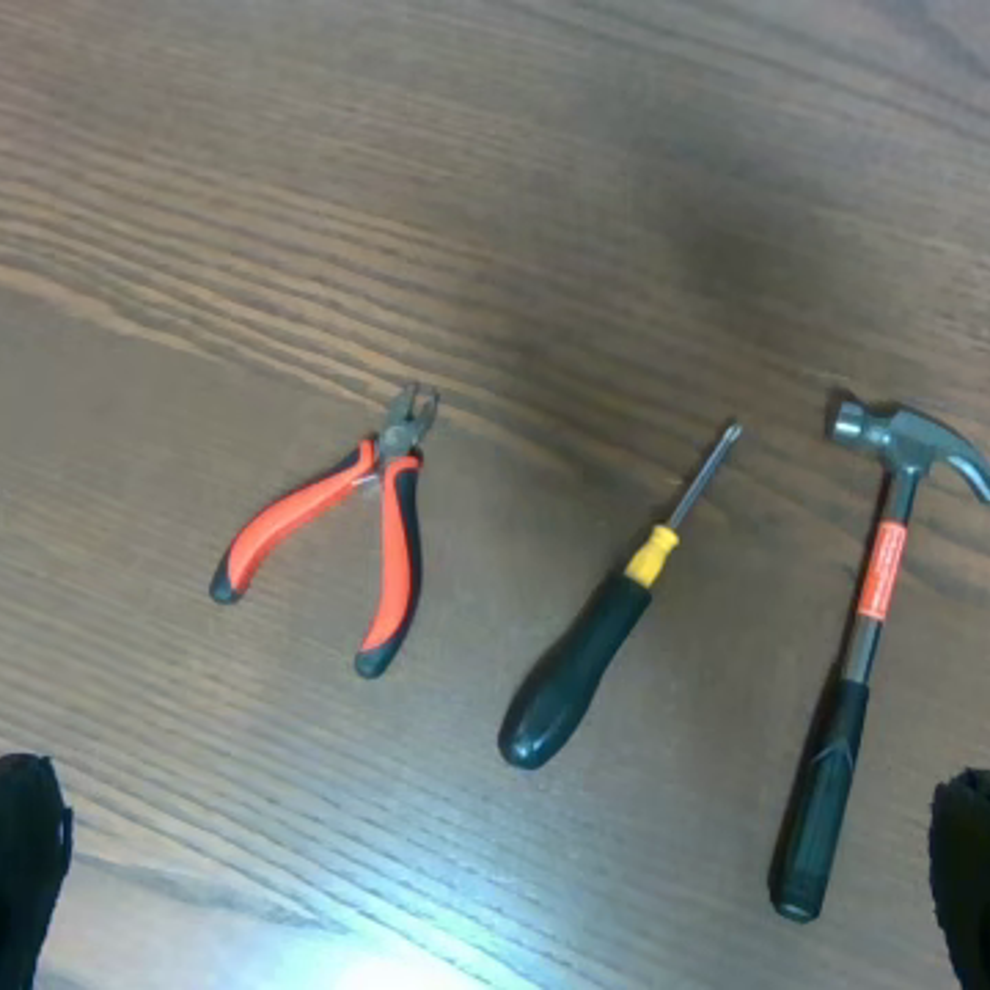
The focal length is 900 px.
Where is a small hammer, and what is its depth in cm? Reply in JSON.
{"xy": [908, 438], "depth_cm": 33.2}
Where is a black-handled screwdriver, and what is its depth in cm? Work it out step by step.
Location: (554, 699)
Edge pixels: (513, 762), (730, 421)
Apparent size = √((730 - 513)² + (762 - 421)²) = 404 px
True size ≈ 15.1 cm
Depth = focal length × true size / apparent size = 900 × 15.1 / 404 = 33.6 cm
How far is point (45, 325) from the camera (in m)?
0.37
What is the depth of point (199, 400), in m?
0.36
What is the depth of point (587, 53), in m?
0.39
